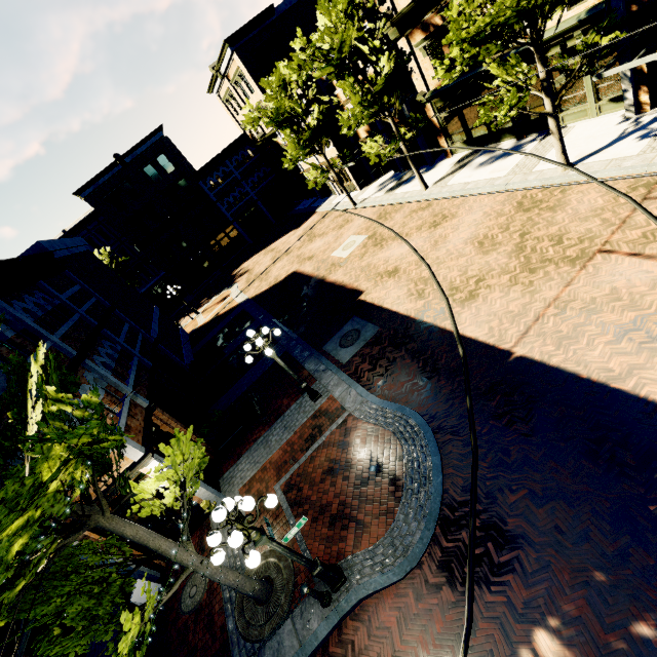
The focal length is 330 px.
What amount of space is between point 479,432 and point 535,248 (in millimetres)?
6926

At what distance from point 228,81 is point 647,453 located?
40.9 m

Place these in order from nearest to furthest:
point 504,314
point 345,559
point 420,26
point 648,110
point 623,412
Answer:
point 623,412
point 345,559
point 504,314
point 648,110
point 420,26

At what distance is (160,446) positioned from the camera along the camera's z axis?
827 centimetres

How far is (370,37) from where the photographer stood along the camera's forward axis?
14.5m

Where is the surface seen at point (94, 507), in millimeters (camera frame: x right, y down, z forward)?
(-4241, 3253, 5965)

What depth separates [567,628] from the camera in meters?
4.96

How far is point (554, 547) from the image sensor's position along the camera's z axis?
567 centimetres

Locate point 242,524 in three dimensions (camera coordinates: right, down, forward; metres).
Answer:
(-1.51, 3.43, 5.77)

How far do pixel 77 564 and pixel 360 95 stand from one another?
20.2 meters

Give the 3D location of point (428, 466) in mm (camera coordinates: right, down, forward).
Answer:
(2410, 3325, 7910)

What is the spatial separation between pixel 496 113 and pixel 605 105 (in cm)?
640

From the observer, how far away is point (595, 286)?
8.71 metres

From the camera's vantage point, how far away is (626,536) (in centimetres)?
527

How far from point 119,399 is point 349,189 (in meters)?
25.6

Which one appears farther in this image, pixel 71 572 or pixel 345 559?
pixel 345 559

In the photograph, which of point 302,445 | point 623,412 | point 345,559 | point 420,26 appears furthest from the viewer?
point 420,26

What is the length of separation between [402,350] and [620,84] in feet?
45.4

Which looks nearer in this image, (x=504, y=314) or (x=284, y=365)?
(x=504, y=314)

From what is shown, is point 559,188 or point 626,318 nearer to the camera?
point 626,318

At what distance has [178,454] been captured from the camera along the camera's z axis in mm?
8211

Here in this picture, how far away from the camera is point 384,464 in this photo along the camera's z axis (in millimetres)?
8672

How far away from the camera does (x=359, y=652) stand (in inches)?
245
